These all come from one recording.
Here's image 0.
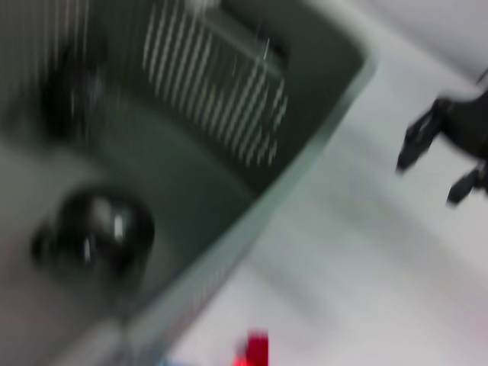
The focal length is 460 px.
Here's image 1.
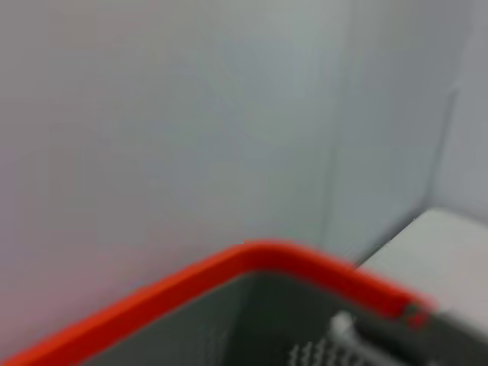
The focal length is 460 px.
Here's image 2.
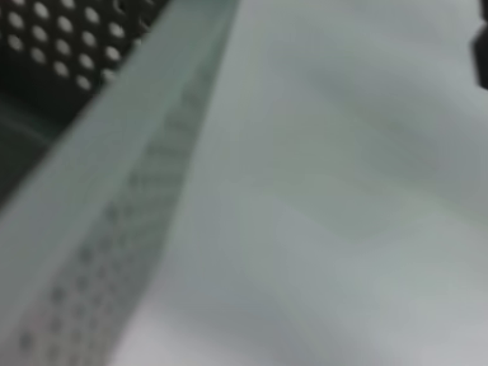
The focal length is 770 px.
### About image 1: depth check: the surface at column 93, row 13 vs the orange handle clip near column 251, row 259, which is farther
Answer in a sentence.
The more distant is the orange handle clip near column 251, row 259.

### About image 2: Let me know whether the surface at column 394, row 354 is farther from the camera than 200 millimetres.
yes

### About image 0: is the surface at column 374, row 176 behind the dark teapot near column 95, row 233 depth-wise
yes

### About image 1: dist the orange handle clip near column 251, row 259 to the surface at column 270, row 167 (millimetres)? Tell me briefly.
Roughly 95 millimetres.

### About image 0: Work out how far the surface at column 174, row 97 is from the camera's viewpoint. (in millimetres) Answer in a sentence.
I'd say 480 millimetres.

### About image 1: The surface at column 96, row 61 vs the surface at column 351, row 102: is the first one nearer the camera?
yes

